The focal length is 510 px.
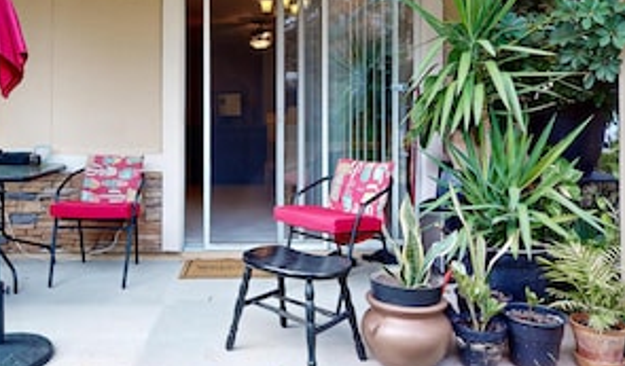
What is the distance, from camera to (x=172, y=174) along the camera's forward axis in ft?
14.0

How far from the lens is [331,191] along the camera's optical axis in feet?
12.6

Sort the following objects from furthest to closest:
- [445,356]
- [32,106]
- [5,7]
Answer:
[32,106]
[445,356]
[5,7]

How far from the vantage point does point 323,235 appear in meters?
3.49

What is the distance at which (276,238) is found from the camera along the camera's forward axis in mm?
4624

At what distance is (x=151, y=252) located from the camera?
4332mm

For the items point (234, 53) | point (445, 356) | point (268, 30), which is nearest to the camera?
point (445, 356)

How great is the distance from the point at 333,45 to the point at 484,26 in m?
1.79

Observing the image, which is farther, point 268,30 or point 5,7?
point 268,30

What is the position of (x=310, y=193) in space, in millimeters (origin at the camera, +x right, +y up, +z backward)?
(-36, -62, -4505)

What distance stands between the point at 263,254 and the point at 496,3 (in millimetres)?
1861

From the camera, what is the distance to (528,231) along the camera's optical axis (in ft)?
8.46

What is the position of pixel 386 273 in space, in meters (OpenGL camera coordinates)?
(0.35, -0.42, -2.61)

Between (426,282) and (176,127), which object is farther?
(176,127)

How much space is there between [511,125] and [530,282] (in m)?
0.82

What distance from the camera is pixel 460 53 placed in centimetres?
279

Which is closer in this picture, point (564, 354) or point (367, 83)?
point (564, 354)

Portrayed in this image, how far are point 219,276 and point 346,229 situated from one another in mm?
1083

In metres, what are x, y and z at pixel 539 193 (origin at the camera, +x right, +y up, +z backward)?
(1.13, -0.03, -2.68)

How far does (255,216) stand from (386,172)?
202 cm

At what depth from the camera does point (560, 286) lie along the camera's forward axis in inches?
115

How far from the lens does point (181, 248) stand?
4.35 meters

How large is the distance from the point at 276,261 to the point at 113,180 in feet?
7.01
